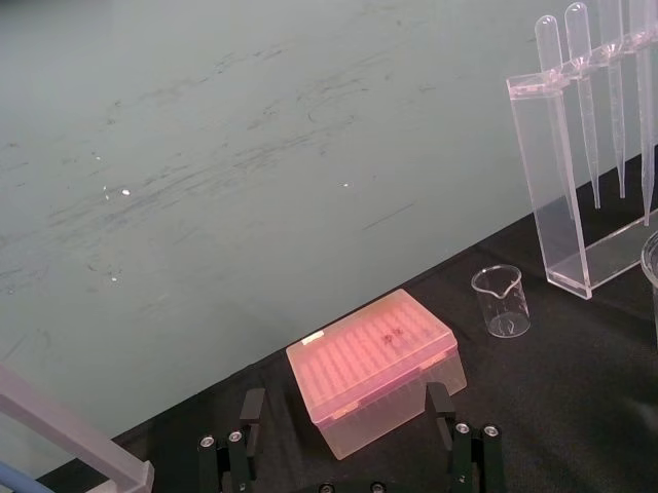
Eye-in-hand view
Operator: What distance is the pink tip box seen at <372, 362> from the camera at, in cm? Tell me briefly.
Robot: In camera coordinates, the pink tip box seen at <372, 362> has a depth of 30.0 cm.
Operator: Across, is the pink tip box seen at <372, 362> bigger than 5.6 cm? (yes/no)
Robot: yes
